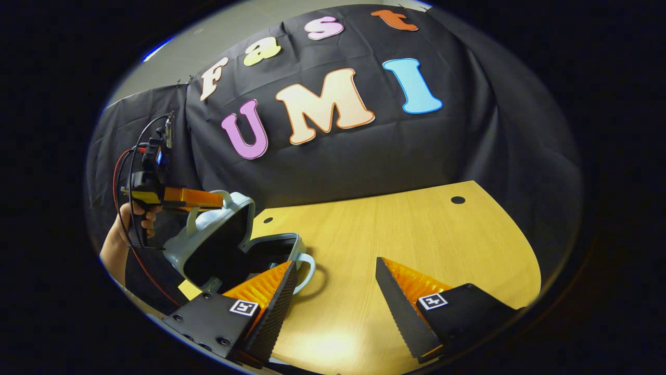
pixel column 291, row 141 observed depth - 67.2 cm
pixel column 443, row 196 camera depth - 54.6 cm
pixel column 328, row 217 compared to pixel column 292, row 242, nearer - Pixel column 292, row 242
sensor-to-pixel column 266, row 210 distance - 87.6 cm
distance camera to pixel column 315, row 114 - 60.5 cm
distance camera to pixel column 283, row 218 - 74.0 cm
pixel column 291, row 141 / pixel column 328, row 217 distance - 39.6 cm
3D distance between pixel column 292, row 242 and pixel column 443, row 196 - 57.5 cm
